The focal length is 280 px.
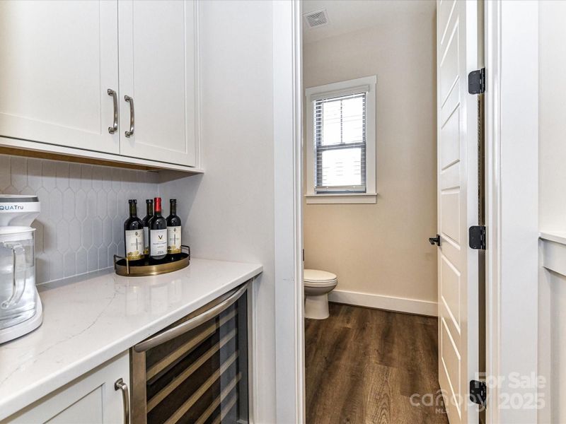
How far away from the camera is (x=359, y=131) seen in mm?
2832

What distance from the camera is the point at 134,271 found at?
3.65ft

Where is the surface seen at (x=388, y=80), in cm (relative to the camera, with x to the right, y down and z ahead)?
(102, -128, 268)

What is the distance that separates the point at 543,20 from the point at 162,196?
1709mm

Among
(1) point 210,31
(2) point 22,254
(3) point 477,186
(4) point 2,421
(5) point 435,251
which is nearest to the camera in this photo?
(4) point 2,421

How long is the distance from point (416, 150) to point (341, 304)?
1.72 m

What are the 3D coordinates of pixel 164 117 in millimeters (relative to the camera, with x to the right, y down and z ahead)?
(-495, -395, 1154)

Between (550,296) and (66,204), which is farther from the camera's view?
(66,204)

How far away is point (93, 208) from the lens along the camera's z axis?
46.8 inches

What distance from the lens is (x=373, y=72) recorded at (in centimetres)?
273

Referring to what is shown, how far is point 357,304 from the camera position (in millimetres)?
2865

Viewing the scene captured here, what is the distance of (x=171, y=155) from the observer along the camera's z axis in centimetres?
118

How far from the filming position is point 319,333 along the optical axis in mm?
2291

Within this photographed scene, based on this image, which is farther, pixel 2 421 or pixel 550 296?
pixel 550 296

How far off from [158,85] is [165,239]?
64 cm

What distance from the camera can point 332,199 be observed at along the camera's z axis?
2.93 m

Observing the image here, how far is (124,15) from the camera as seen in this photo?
38.5 inches

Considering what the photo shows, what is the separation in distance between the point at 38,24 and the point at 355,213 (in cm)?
258

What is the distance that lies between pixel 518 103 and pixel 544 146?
0.17m

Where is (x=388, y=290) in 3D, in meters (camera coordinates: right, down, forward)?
(1.04, 0.78, 2.74)

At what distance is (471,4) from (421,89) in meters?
1.63

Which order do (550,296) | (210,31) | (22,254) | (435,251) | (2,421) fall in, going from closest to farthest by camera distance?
(2,421)
(22,254)
(550,296)
(210,31)
(435,251)
